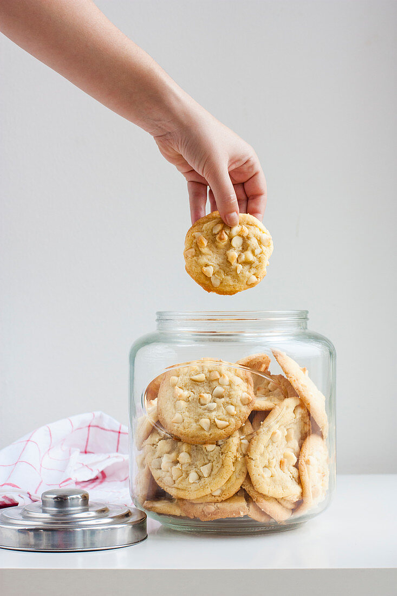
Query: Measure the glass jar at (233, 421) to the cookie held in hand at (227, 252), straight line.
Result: 0.181 meters
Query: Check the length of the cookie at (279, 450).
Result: Roughly 0.113 meters.
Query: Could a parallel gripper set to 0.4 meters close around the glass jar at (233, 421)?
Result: yes
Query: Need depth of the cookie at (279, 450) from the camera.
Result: Looks like 0.843 meters.
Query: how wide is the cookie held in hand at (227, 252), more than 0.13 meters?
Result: no
